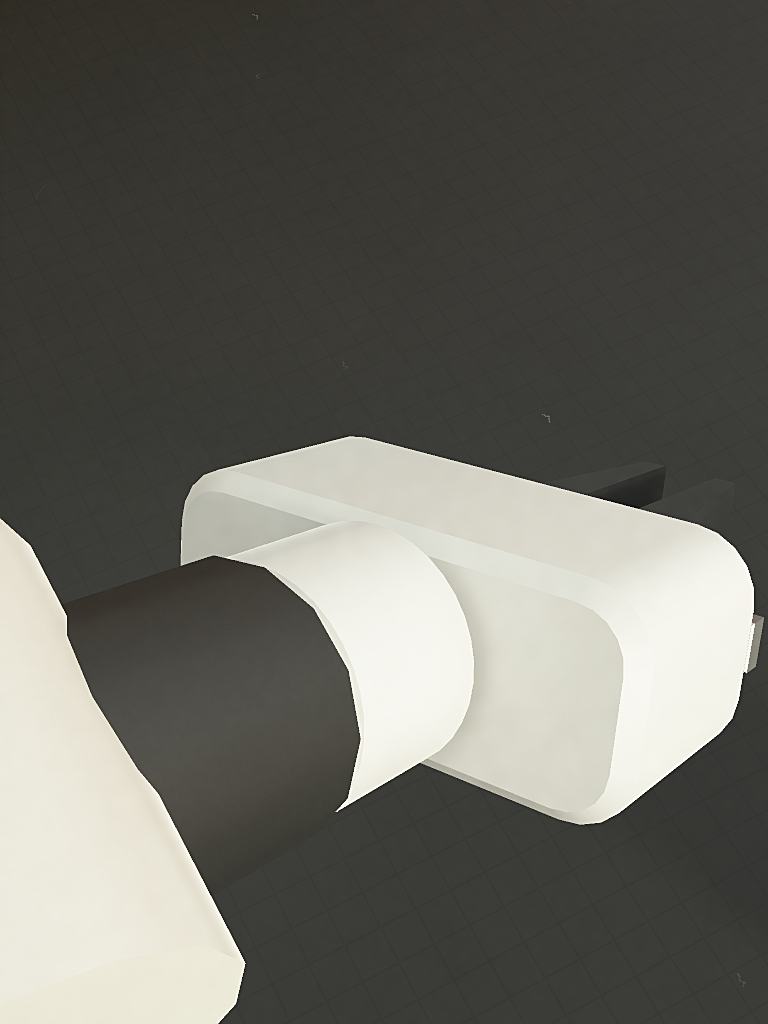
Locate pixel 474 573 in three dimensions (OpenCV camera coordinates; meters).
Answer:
(0.017, 0.011, 0.263)

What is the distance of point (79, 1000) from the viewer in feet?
0.534

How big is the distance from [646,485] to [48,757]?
0.245 meters

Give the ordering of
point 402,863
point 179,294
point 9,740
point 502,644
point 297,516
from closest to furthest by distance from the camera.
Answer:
point 9,740, point 502,644, point 297,516, point 402,863, point 179,294

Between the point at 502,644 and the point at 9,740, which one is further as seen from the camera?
the point at 502,644

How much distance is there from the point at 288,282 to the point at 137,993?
0.449 meters

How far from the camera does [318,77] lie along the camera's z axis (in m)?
0.660

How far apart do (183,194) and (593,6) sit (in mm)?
225

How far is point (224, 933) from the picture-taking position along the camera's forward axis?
18.4 cm

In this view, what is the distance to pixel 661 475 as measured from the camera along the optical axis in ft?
1.299

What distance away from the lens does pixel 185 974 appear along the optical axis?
0.176m

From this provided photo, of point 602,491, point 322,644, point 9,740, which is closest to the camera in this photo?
point 9,740

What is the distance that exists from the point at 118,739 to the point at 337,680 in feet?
0.150

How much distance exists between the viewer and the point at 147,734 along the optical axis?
0.653 ft

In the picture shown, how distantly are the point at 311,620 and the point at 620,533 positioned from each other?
0.249ft

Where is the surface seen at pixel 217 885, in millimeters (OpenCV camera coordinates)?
(-26, 58, 220)

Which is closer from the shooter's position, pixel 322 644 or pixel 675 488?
pixel 322 644

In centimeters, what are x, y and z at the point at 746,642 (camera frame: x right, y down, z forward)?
(7.4, 2.7, 28.7)

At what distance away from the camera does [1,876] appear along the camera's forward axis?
6.34 inches

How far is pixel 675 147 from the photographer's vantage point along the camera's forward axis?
63.0 centimetres

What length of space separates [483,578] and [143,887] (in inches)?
4.25

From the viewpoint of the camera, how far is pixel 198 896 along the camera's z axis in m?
0.183
